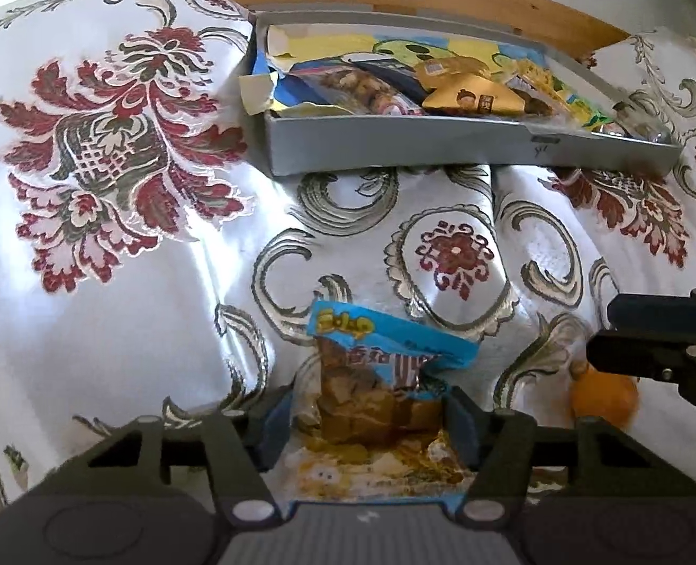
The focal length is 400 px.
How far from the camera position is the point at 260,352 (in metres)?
0.15

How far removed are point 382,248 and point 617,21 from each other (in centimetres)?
64.5

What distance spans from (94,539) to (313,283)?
0.14m

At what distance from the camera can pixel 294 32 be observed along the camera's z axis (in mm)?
339

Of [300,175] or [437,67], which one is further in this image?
[437,67]

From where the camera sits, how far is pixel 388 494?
0.12m

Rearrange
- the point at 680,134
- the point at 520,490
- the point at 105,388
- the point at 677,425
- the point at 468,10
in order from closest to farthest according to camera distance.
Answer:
the point at 520,490, the point at 105,388, the point at 677,425, the point at 680,134, the point at 468,10

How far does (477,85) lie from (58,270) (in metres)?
0.25

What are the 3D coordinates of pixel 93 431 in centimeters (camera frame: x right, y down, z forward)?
(-8.3, 4.7, 10.1)

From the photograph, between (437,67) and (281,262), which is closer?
(281,262)

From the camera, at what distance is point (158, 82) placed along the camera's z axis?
0.19 metres

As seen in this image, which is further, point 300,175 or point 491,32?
point 491,32

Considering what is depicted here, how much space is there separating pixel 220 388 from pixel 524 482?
0.349 ft

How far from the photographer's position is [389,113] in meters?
0.22

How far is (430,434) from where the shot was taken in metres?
0.14

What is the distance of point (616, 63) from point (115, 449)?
1.757 ft

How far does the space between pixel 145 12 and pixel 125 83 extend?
8.4 cm

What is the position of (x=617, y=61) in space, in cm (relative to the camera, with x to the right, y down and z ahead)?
(31.1, -26.8, 32.5)

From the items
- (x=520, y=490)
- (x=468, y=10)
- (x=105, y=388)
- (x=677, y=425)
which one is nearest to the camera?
(x=520, y=490)

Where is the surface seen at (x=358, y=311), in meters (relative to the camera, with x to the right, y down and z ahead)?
(0.004, 0.012, 0.154)

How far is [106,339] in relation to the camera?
12.5 centimetres

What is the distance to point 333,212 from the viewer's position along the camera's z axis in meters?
0.22

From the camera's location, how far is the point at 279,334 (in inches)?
6.05
